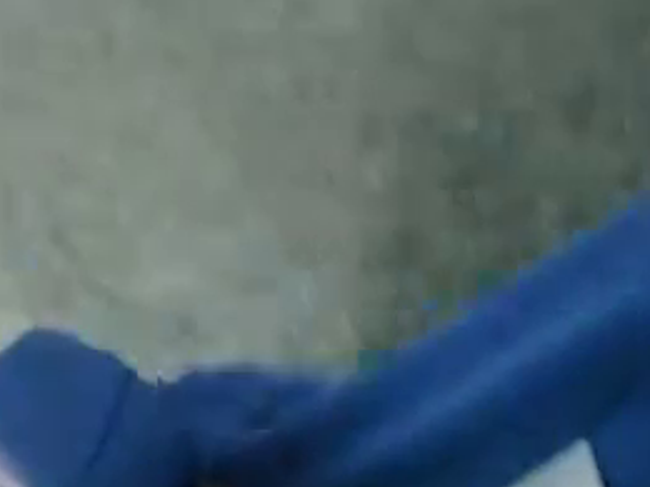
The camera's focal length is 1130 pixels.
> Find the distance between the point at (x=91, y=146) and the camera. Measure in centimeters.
36 cm
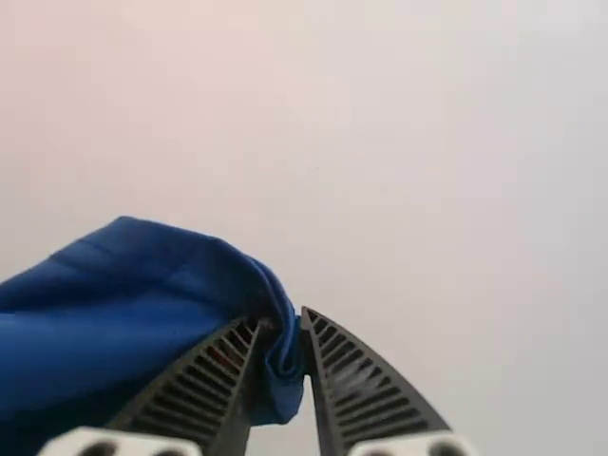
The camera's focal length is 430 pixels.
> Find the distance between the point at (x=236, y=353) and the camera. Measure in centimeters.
10 cm
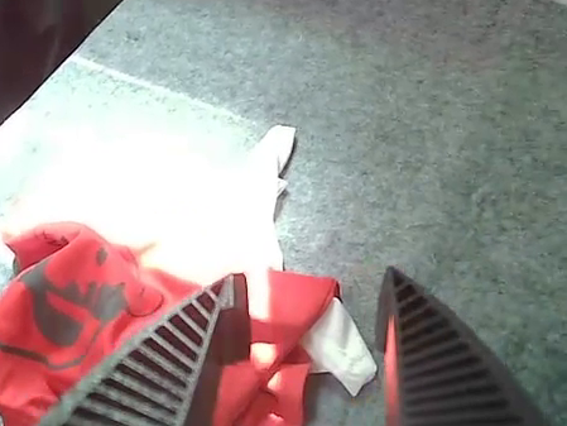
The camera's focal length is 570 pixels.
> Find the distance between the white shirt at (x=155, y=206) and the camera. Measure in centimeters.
44 cm
